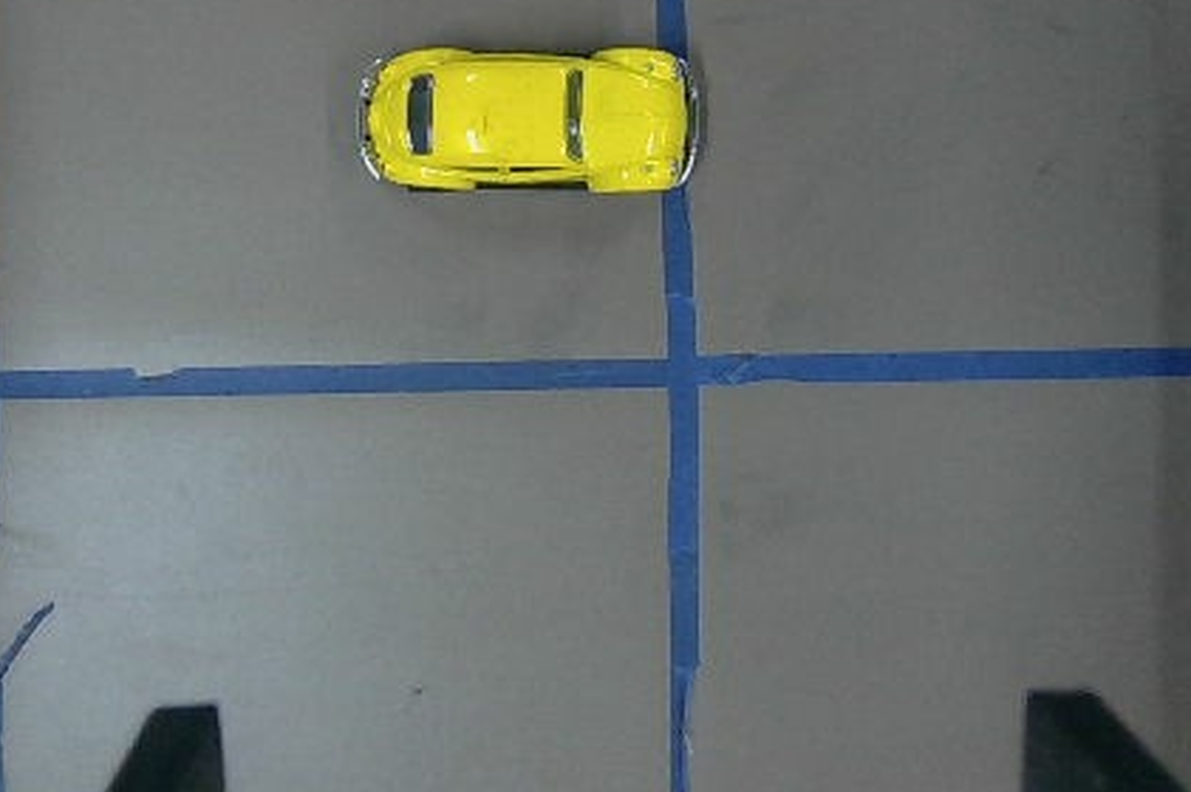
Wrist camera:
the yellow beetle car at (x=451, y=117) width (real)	4.3 centimetres.
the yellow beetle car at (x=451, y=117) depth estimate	42.5 centimetres.
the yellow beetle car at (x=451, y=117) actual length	11.4 centimetres.
